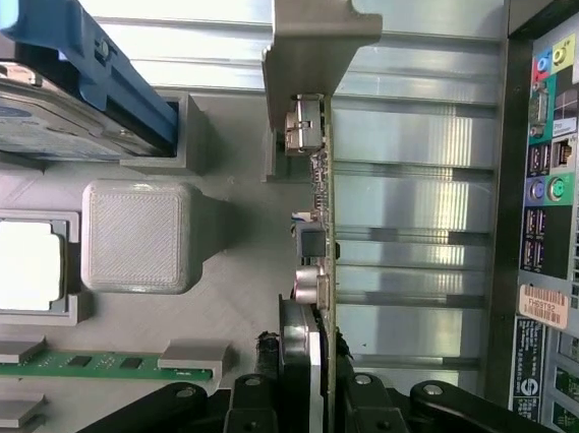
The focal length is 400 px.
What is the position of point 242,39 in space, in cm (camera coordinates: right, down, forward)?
(-2.8, -10.6, 24.2)

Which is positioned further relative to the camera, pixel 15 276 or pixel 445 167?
pixel 445 167

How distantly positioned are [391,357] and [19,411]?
0.216 meters

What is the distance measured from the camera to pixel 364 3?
24.3 cm

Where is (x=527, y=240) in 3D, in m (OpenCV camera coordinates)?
(0.132, 0.013, 0.223)

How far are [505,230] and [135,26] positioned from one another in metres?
0.247

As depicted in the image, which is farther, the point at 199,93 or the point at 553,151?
the point at 199,93

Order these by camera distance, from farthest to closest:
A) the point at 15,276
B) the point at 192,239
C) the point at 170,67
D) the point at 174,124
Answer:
the point at 170,67 > the point at 15,276 > the point at 174,124 > the point at 192,239

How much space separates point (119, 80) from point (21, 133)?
0.189 feet

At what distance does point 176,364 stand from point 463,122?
21.8cm

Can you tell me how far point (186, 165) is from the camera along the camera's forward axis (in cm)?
19.6

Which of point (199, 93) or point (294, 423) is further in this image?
point (199, 93)

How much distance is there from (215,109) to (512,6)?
0.178m

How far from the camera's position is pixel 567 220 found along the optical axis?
0.640 feet

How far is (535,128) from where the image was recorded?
218mm

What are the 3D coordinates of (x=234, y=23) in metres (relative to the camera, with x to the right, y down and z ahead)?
(-0.033, -0.115, 0.241)

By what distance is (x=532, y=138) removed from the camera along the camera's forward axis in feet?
0.738

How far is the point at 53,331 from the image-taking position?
22.9cm

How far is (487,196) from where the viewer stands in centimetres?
24.5

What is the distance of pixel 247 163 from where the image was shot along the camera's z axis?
0.236 meters

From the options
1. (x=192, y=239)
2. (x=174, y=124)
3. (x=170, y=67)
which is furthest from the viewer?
(x=170, y=67)

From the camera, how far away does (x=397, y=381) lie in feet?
0.799

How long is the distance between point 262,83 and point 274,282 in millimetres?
118
